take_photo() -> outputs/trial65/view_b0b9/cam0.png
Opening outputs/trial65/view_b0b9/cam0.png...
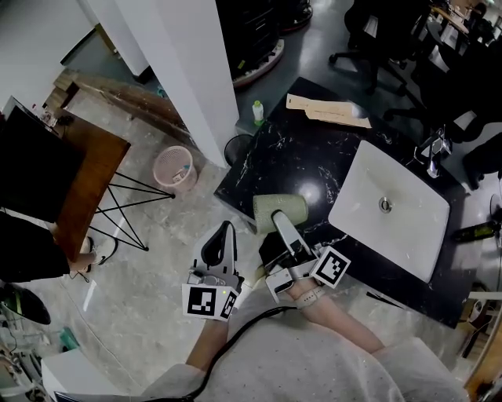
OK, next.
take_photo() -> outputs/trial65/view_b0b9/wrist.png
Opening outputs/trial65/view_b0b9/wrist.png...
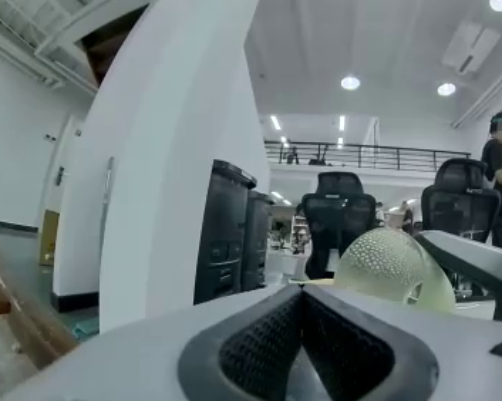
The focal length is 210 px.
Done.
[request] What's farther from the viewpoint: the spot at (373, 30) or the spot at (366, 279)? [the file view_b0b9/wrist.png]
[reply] The spot at (373, 30).
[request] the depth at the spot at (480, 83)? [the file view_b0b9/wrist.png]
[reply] Around 3.17 metres.
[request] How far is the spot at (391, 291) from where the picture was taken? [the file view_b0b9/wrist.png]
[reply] Around 0.14 metres.
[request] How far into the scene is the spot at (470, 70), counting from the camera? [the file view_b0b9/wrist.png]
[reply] Around 3.04 metres.
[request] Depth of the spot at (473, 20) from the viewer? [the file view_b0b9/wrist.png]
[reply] Around 2.01 metres.
